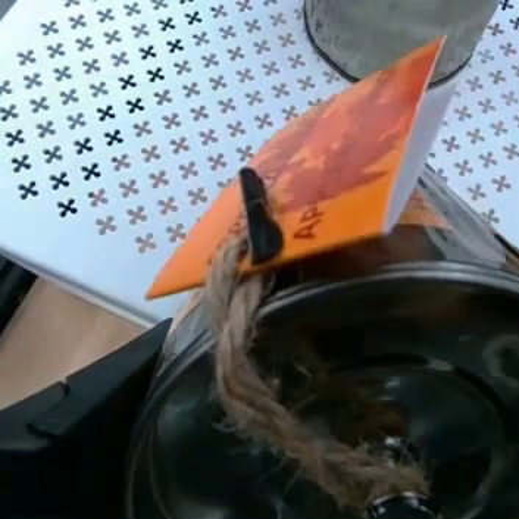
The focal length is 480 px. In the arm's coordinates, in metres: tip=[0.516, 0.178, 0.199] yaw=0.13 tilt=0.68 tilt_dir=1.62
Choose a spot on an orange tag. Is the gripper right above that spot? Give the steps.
Orange tag: pixel (310, 168)
Where the gripper would land: (361, 343)
Gap right in the image ≈ -0.014 m
Gap up in the image ≈ 0.027 m
Image right, in the arm's axes = (cos(yaw), sin(yaw)) = (cos(0.13), sin(0.13)) = (0.992, 0.130)
Image up, in the arm's axes = (-sin(yaw), cos(yaw)) = (-0.130, 0.992)
Move = gap right · image right + gap up · image up = -0.014 · (0.992, 0.130) + 0.027 · (-0.130, 0.992) = (-0.017, 0.025) m
New position = tip + move = (0.516, 0.178) + (-0.017, 0.025) = (0.499, 0.203) m
Length of the move = √((-0.017)² + 0.025²) = 0.030 m
Lined up (within 0.02 m)? 0.030 ≥ 0.02, so no
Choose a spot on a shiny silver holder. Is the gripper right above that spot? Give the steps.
Shiny silver holder: pixel (391, 390)
Where the gripper would land: (361, 343)
Gap right in the image ≈ -0.001 m
Gap up in the image ≈ -0.012 m
Image right, in the arm's axes = (cos(yaw), sin(yaw)) = (cos(0.13), sin(0.13)) = (0.992, 0.130)
Image up, in the arm's axes = (-sin(yaw), cos(yaw)) = (-0.130, 0.992)
Move = gap right · image right + gap up · image up = -0.001 · (0.992, 0.130) + (-0.012) · (-0.130, 0.992) = (0.001, -0.012) m
New position = tip + move = (0.516, 0.178) + (0.001, -0.012) = (0.517, 0.166) m
Length of the move = √(0.001² + (-0.012)²) = 0.012 m
Lined up (within 0.02 m)? 0.012 < 0.02, so yes
